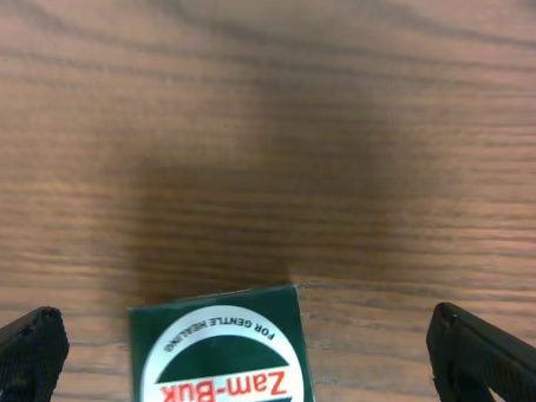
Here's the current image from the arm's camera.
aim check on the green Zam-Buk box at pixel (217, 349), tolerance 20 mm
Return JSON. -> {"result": false}
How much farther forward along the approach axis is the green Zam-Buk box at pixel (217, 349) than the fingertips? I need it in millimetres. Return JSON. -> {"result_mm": 25}
